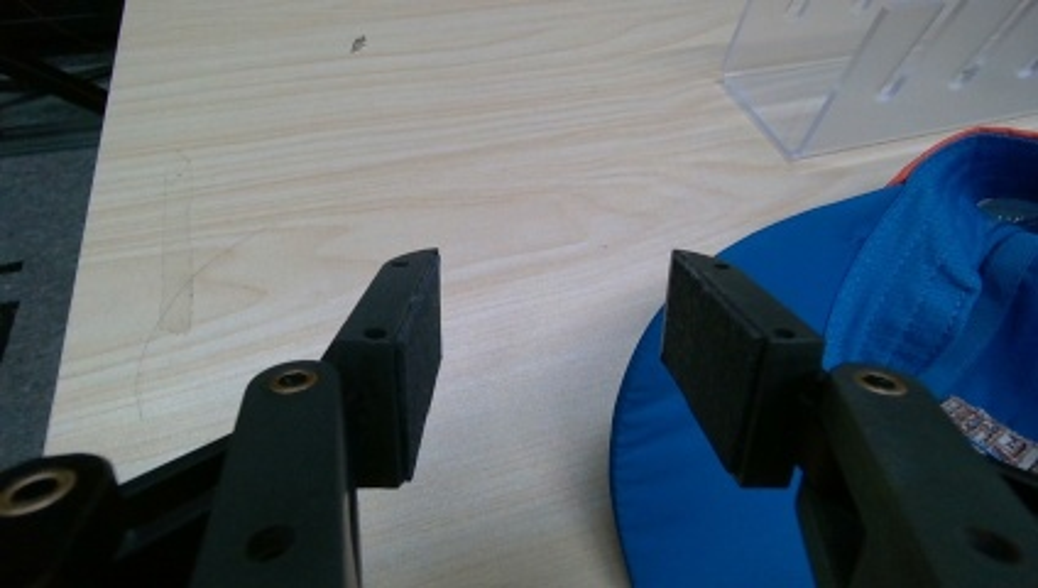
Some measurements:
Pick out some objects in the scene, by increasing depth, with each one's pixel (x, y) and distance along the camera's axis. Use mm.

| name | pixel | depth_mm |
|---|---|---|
| blue bucket hat | [931, 275] | 153 |
| clear acrylic rack | [818, 77] | 273 |

